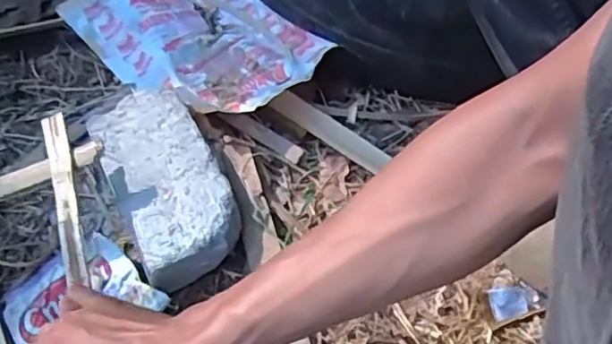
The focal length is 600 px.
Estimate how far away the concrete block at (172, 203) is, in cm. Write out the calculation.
Opposite edges: (132, 90), (208, 272)
True span ≈ 19.5 cm
Apparent span = √((208 - 132)² + (272 - 90)²) = 197 px
Depth = focal length · true span / apparent span = 600 · 19.5 / 197 = 59.4 cm
